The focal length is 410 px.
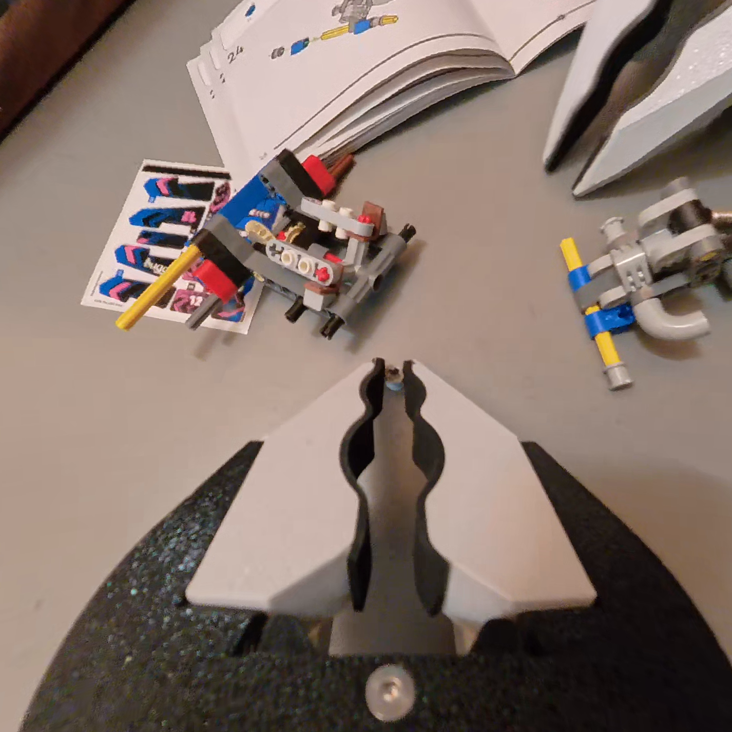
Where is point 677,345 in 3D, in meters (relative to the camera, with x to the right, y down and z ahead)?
(0.110, -0.006, 0.138)

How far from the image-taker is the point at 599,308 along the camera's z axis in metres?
0.14

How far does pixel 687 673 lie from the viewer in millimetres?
48

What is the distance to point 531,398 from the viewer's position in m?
0.14

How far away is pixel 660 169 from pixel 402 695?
19.9 cm

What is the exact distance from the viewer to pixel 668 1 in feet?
0.46

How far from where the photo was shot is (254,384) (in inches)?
6.65

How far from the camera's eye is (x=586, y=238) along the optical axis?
0.16 meters

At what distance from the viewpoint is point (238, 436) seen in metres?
0.16

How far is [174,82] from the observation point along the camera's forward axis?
0.24 metres

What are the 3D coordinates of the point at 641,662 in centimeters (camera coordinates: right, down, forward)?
(3.8, 4.1, 5.0)

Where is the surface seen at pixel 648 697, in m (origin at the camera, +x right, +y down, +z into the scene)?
(0.036, 0.043, 0.046)

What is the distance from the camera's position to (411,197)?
0.18 meters

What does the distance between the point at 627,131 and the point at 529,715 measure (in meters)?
0.17
